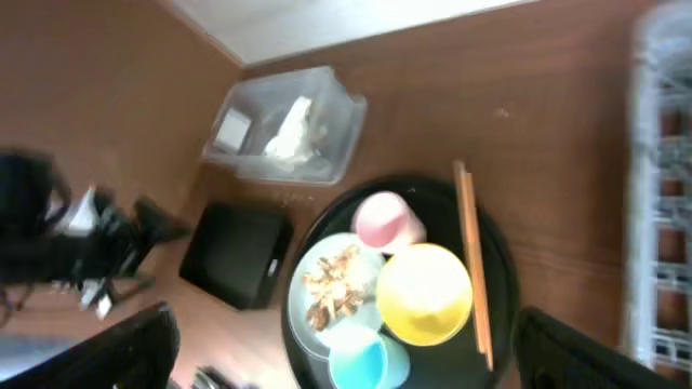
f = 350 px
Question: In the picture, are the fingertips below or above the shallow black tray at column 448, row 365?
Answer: above

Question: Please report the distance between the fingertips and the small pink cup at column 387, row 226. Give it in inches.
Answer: 14.6

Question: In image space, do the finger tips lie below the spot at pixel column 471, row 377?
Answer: no

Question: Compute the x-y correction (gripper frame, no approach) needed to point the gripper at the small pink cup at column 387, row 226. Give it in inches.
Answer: right by 2.2, down by 6.3

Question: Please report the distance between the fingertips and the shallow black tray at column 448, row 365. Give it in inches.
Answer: 15.2

